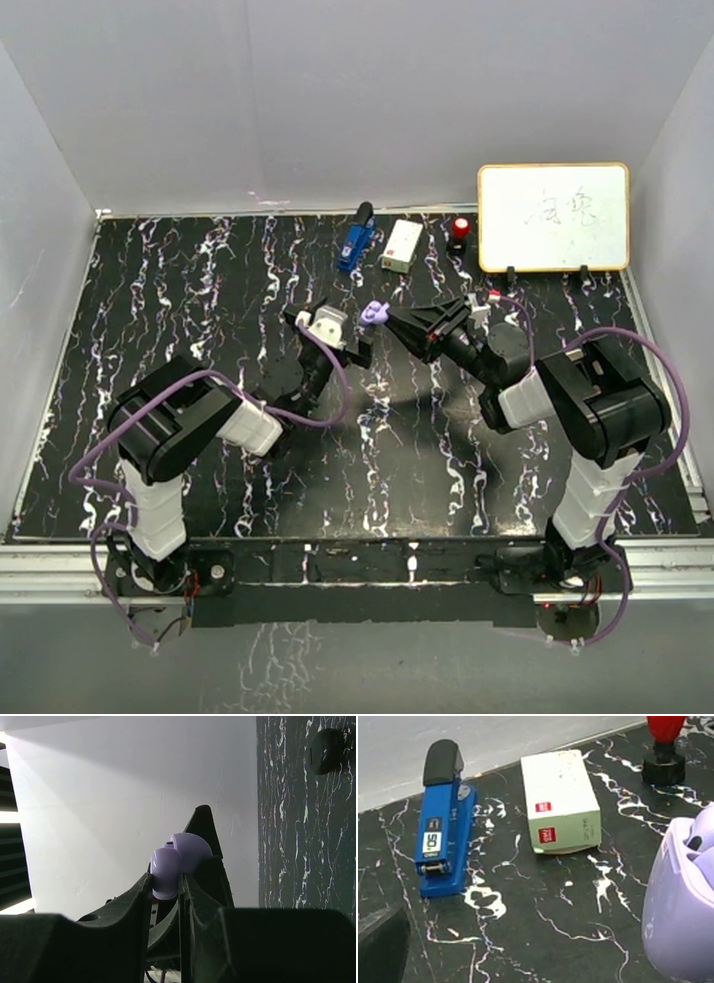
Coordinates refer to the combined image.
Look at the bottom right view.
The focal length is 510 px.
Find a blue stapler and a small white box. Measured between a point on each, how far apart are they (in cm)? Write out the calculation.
Blue stapler: at (444, 821), depth ≈ 38.7 cm
Small white box: at (560, 802), depth ≈ 39.9 cm
Offset across the image ≈ 9.0 cm
Depth offset = 39.9 − 38.7 = 1.2 cm
Total distance = √(offset across the image² + depth offset²) = √(9.0² + 1.2²) = 9.1 cm
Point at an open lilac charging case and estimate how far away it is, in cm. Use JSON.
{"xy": [708, 916], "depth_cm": 10.7}
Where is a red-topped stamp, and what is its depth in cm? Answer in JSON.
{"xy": [665, 737], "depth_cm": 45.2}
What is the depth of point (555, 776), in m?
0.43
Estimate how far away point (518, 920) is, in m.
0.36
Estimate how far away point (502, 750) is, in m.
0.56
